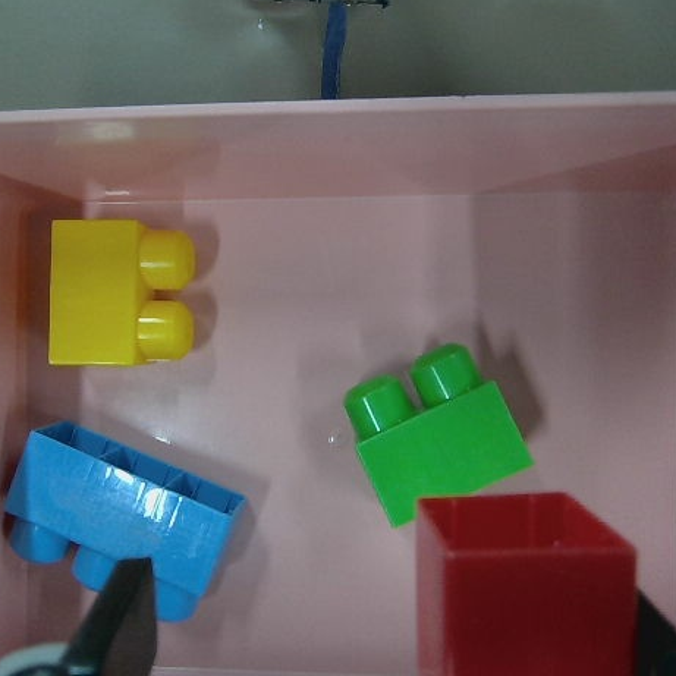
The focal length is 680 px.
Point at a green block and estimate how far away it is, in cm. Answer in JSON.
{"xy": [453, 447], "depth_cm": 27.4}
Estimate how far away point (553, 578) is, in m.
0.126
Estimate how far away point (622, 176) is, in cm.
27.9
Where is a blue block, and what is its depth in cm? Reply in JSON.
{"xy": [85, 491], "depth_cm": 28.5}
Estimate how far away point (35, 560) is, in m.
0.293
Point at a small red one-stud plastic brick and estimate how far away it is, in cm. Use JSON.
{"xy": [525, 579], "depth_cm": 12.6}
